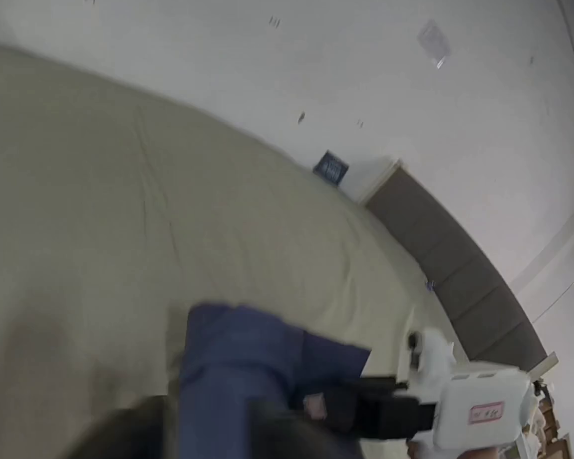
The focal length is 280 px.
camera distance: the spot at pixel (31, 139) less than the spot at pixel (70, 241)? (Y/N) N
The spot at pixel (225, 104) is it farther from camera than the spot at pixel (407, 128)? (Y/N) N
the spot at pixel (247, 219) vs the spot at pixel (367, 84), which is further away spot at pixel (367, 84)
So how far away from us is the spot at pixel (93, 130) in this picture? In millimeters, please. 400
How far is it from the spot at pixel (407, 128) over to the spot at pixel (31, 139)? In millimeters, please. 1583
